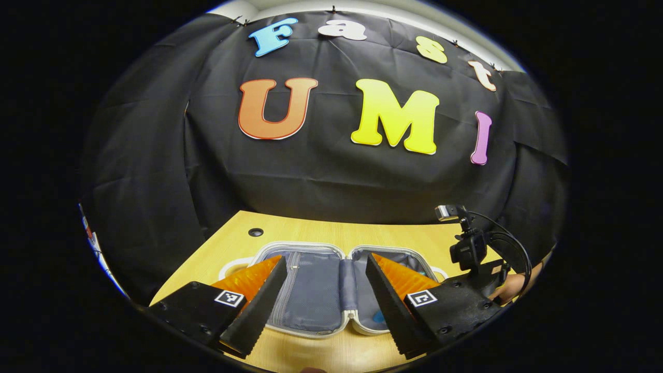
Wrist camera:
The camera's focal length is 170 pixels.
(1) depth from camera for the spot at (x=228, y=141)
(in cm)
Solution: about 48.3 cm
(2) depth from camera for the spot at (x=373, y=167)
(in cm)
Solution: about 54.1 cm
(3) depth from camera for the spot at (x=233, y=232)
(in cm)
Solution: about 43.8 cm
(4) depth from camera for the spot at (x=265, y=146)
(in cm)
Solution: about 50.6 cm
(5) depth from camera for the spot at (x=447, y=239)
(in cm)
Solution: about 52.3 cm
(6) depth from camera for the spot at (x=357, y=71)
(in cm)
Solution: about 42.9 cm
